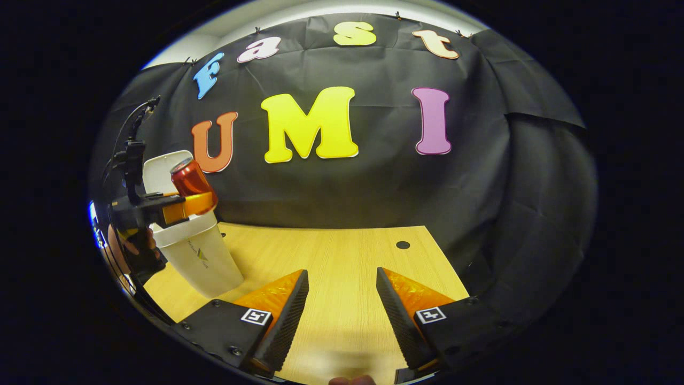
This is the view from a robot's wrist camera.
Could you estimate how far the spot at column 420, row 241 is from the camera?
615mm.
Depth ordering question: the wooden table near column 342, row 262 in front of the spot at column 340, row 210 relative to the camera? Return a boolean.
True
distance from camera to the spot at column 309, row 165?
603mm.
What depth would a depth sensor at the camera report for the spot at column 364, row 134?
546mm.
Judging by depth only, is the spot at column 290, row 187 nearer to the viewer than the spot at column 421, row 149? Return a boolean.
False
